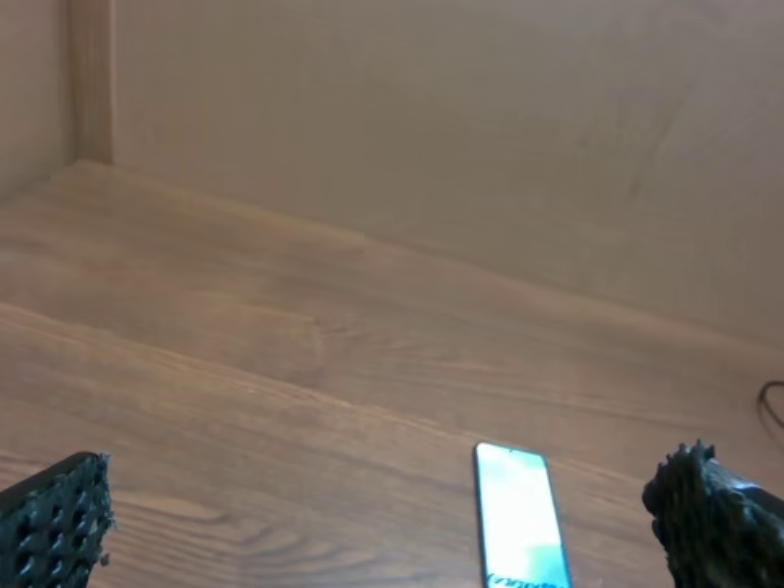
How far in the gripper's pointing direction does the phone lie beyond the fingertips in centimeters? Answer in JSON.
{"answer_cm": 24.0}

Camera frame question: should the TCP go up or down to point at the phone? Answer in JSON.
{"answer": "down"}

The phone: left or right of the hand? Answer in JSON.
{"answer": "right"}

